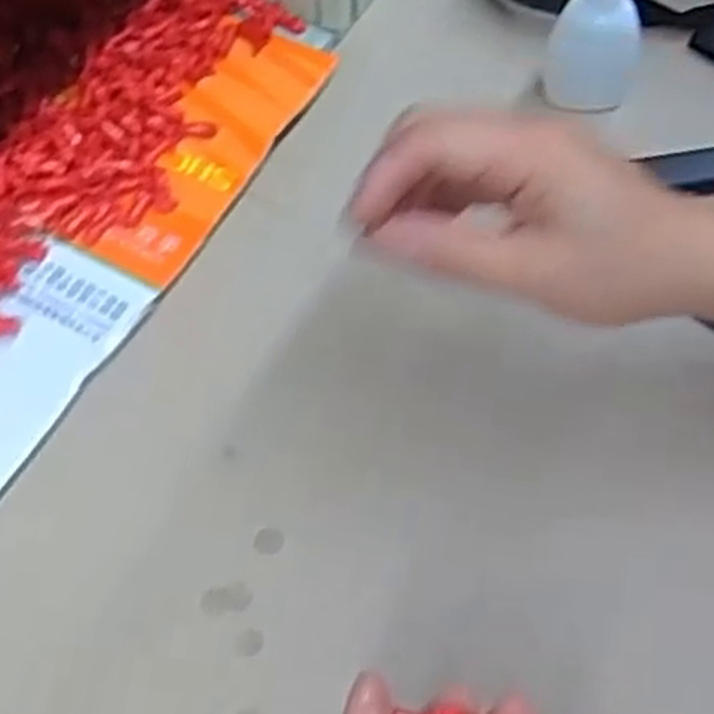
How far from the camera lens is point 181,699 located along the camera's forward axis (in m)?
0.398

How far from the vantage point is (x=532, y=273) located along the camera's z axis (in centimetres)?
35.2

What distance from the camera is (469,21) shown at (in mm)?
588

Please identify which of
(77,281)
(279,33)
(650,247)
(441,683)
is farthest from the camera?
(279,33)

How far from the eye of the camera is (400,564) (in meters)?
0.430

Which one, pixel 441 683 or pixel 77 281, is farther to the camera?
pixel 77 281

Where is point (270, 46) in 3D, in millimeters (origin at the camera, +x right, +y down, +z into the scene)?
(-45, -162, 545)

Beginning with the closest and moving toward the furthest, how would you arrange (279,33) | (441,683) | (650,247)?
(650,247)
(441,683)
(279,33)

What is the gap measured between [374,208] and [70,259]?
178 mm

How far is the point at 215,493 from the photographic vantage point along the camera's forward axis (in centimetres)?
43.8

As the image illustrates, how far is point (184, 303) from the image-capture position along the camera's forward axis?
18.59 inches

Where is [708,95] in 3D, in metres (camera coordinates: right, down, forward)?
(0.195, -0.144, 0.572)

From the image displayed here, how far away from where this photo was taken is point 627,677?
410mm

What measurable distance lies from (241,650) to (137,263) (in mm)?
173

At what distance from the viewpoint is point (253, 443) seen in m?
0.451

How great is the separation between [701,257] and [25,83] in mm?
329

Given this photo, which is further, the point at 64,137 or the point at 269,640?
the point at 64,137

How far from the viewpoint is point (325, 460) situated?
17.77 inches

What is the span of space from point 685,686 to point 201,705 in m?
0.174

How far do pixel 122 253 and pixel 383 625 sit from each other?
19.6 cm

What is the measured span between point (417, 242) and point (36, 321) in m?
0.189

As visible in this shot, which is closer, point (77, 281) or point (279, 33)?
point (77, 281)

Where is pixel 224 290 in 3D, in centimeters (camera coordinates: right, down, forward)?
(-5.8, -3.1, 47.8)
